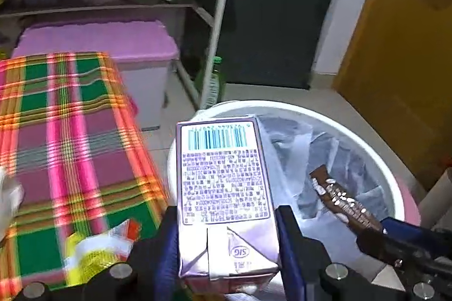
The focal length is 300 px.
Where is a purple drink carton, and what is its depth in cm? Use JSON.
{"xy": [224, 187], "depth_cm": 11.1}
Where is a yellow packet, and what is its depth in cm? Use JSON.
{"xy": [93, 257], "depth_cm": 15.5}
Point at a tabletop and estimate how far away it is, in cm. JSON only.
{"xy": [47, 114], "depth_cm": 28.6}
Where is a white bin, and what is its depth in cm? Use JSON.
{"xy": [389, 177], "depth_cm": 30.0}
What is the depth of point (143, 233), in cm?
20.8
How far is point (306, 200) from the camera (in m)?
0.416
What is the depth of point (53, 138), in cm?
26.0
